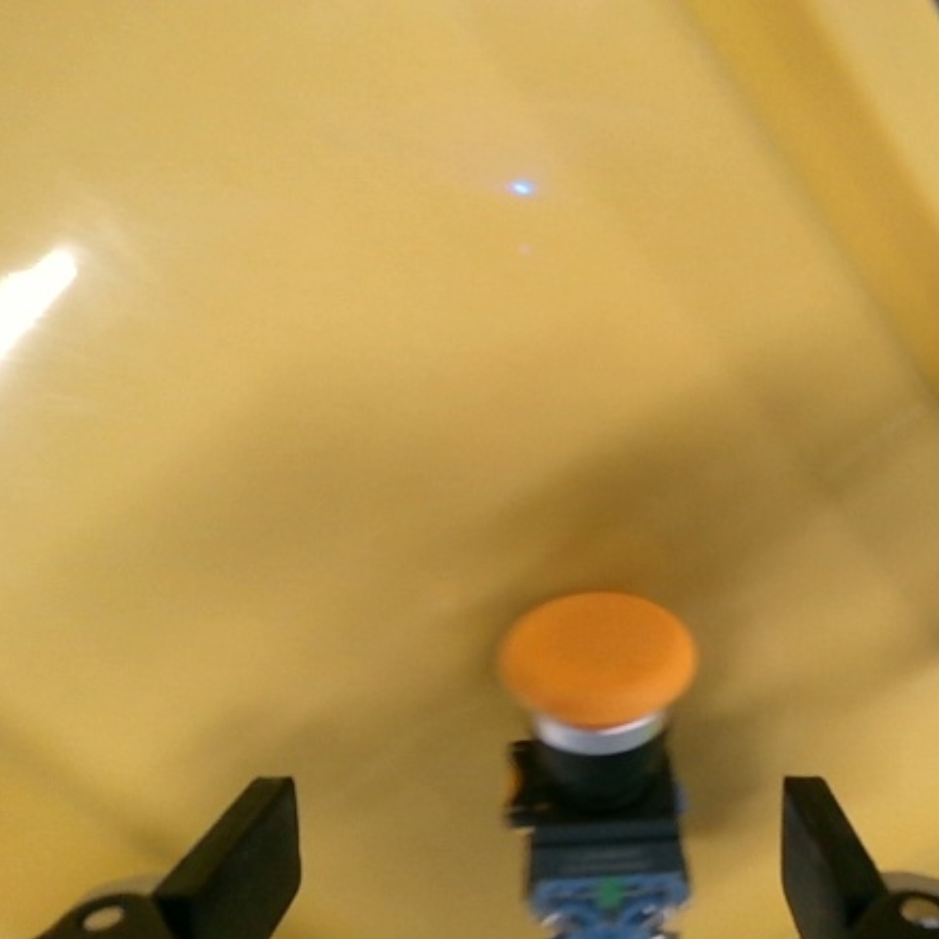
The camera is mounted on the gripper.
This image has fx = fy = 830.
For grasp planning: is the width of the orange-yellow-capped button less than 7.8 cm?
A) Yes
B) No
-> A
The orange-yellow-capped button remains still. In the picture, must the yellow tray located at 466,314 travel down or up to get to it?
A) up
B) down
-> B
